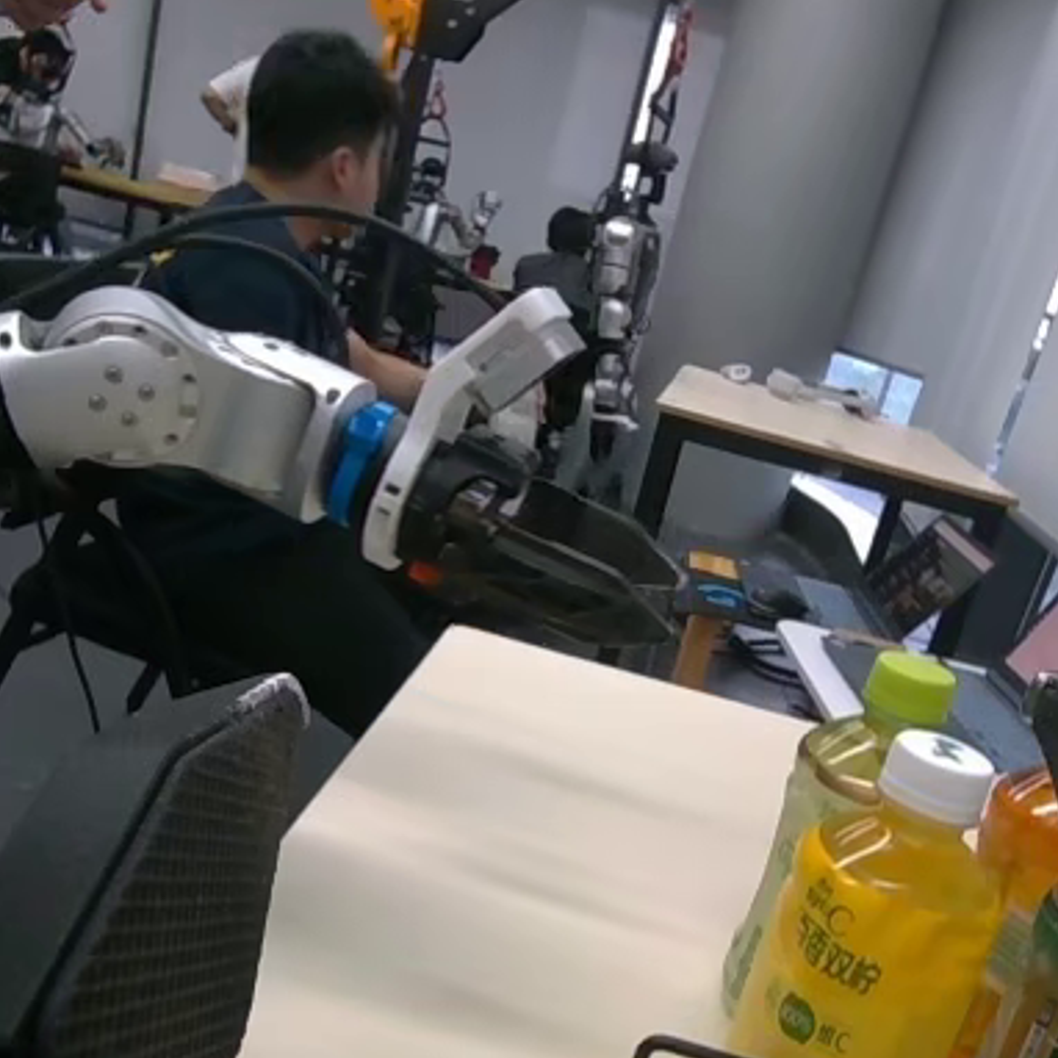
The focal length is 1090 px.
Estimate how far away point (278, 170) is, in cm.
123.9
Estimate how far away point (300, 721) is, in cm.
9.9
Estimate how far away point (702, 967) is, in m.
0.455
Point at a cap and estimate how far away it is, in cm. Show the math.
Position in the image: (934, 774)
Endpoints: (886, 760), (986, 794)
Size in pixels = sqrt((986 - 886)^2 + (794 - 760)^2) = 106 px
Actual size ≈ 2.9 cm
Distance from the camera = focal length * actual size / size in pixels = 1090 * 2.9 / 106 = 29.8 cm
